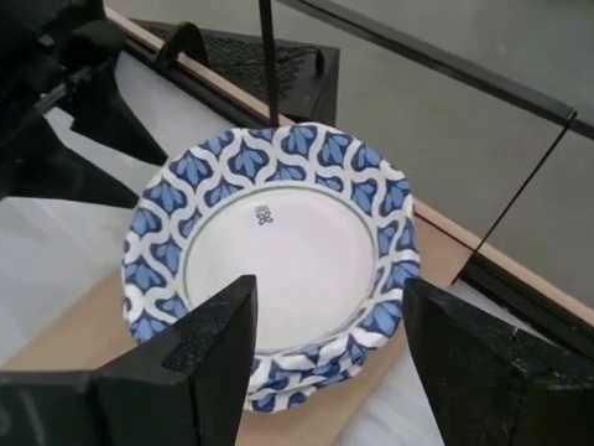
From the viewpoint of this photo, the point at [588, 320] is 296 mm away.
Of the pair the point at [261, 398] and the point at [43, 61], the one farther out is the point at [43, 61].
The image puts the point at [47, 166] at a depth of 238 mm.
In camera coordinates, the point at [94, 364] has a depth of 265 mm.
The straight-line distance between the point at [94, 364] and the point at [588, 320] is 358 mm.
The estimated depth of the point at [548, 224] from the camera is 1302 mm.
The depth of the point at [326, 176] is 280 mm.
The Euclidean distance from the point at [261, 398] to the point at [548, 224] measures 1397 mm.
